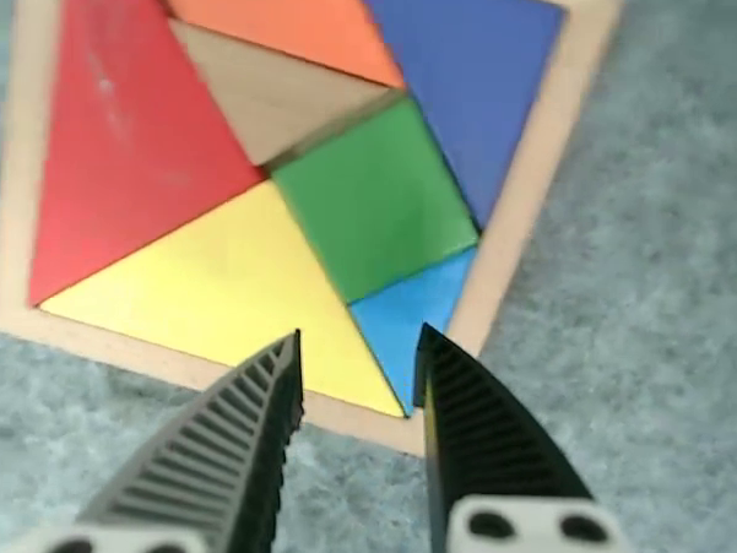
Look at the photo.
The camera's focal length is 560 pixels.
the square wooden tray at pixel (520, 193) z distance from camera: 0.12 meters.
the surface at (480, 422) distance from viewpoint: 0.10 meters.
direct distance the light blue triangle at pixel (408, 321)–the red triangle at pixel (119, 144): 0.08 meters.
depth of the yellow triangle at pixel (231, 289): 0.13 meters.
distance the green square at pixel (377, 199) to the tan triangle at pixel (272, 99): 0.03 meters.
